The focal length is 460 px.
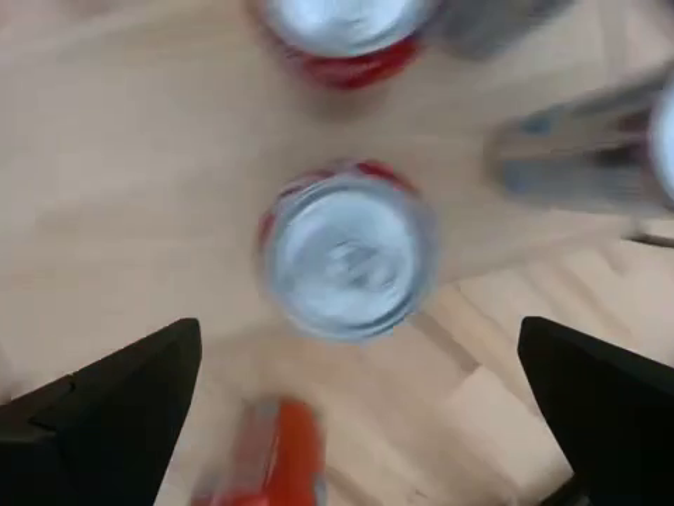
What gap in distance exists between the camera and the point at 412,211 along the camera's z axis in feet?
0.49

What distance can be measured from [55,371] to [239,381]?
119 mm

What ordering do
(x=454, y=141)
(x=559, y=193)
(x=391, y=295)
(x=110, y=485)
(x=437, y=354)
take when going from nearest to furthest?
(x=110, y=485) < (x=391, y=295) < (x=559, y=193) < (x=454, y=141) < (x=437, y=354)

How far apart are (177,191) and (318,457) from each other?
0.18 metres

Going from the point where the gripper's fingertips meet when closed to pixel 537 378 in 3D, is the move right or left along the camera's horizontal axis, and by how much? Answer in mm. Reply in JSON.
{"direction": "right", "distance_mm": 37}

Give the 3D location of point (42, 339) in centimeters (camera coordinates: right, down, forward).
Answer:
(-18.5, 5.4, 27.7)

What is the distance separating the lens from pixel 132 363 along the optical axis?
78mm

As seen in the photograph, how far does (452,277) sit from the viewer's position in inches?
10.78

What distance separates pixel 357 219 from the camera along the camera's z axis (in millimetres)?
148

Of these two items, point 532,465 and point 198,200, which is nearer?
point 198,200

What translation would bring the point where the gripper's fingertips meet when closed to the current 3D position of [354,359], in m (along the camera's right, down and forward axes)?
(0.005, 0.057, 0.217)

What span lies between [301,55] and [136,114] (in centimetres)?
14.9

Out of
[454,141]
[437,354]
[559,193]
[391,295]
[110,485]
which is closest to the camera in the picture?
[110,485]

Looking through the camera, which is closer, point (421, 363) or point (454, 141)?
point (454, 141)

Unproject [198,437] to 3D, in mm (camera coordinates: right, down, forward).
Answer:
(-103, 137, 333)

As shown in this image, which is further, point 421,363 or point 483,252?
point 421,363

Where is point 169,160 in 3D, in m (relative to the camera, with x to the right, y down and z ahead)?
(-0.098, -0.054, 0.262)

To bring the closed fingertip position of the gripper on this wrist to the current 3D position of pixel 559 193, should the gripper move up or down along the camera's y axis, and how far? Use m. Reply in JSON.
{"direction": "up", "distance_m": 0.046}

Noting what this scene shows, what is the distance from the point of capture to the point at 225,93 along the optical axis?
10.09 inches

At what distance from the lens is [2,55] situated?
0.25 meters

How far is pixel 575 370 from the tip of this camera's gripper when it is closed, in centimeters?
4.4

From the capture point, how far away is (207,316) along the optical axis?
0.28 metres

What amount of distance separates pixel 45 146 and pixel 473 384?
319 mm

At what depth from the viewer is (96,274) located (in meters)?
0.27

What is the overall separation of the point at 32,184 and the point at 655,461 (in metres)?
0.31

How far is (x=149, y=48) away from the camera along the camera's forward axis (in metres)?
0.25

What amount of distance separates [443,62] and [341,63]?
0.430 ft
